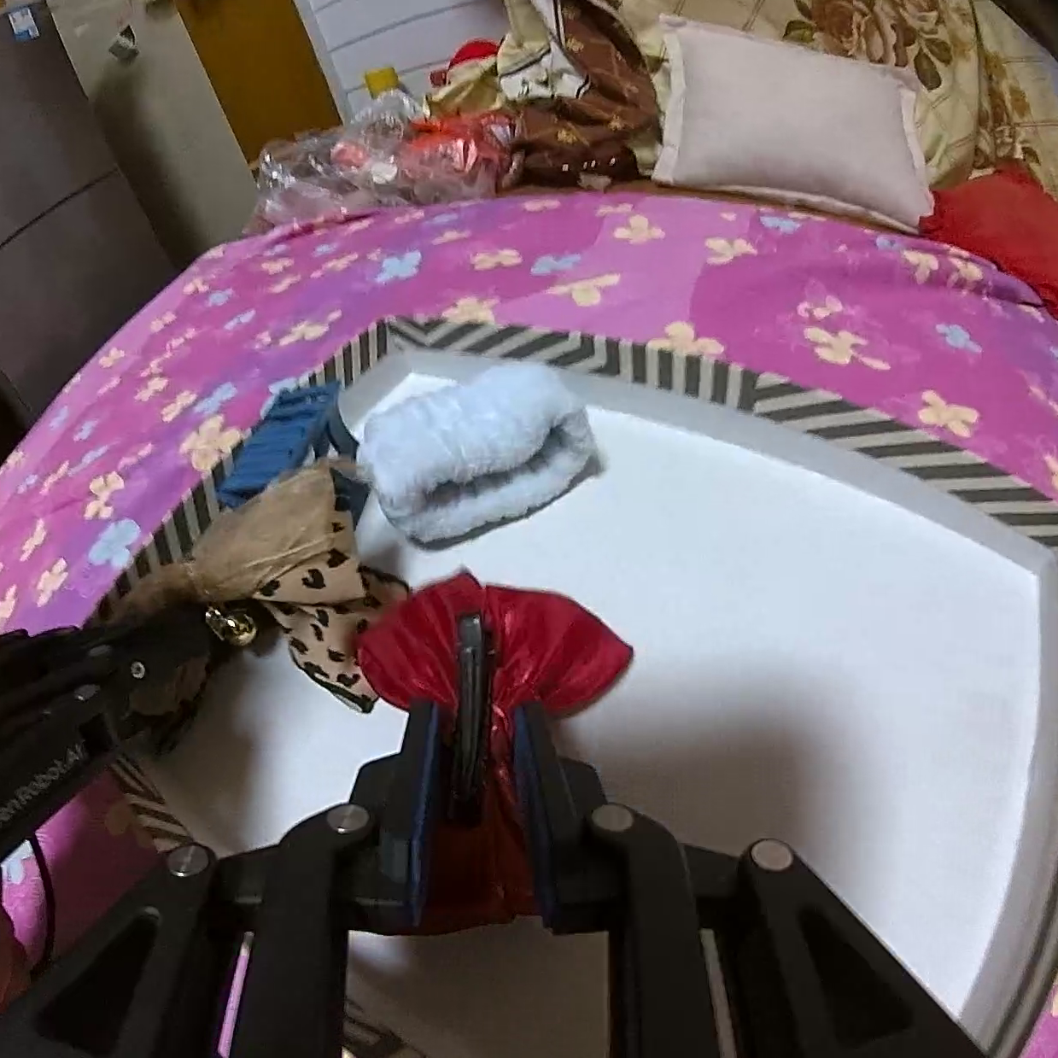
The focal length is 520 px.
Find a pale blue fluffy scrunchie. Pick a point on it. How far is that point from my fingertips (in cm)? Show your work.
Where the fingertips would meet: at (472, 727), depth: about 12.9 cm
Pale blue fluffy scrunchie: at (476, 451), depth: about 17.0 cm
Ahead = object depth - fingertip depth = 17.0 - 12.9 = 4.1 cm
Right of the fingertips: about 0.2 cm
Down from the fingertips: about -8.0 cm
Distance = sqrt(ahead^2 + right^2 + down^2) = sqrt(4.1^2 + 0.2^2 + (-8.0)^2) = 9.0 cm
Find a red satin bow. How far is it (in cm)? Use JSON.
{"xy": [502, 637], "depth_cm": 13.7}
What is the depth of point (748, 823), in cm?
11.2
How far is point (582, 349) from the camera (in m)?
0.193
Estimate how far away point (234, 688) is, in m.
0.178
